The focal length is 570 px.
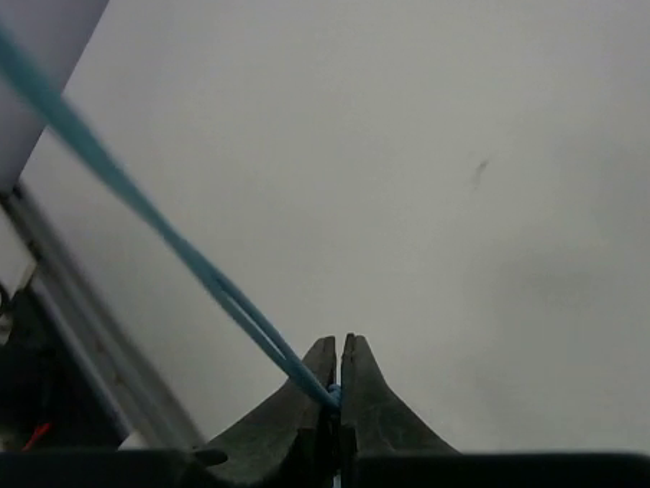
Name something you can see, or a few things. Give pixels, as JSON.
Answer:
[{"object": "cable", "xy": [127, 187]}]

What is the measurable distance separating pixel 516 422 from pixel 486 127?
0.124m

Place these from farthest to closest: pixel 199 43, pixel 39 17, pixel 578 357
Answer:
pixel 39 17 > pixel 199 43 > pixel 578 357

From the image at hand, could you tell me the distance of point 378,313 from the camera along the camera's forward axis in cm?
25.3

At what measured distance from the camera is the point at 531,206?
0.726 feet

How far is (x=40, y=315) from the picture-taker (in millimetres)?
437

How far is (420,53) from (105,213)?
0.269m

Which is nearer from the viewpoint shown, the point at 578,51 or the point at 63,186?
the point at 578,51

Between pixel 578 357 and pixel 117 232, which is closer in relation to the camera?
pixel 578 357

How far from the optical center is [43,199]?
510 millimetres

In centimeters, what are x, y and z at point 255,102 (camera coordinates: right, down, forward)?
(-4.2, -8.5, 35.5)

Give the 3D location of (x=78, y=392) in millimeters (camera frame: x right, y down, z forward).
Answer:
(-164, 99, 382)

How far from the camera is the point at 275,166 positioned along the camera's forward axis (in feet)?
1.069

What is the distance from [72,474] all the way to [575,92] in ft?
0.767

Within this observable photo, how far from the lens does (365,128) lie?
29.0 cm

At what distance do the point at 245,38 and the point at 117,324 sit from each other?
0.676 feet

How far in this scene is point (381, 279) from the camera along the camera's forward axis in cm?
25.7

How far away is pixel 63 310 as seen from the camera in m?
0.428
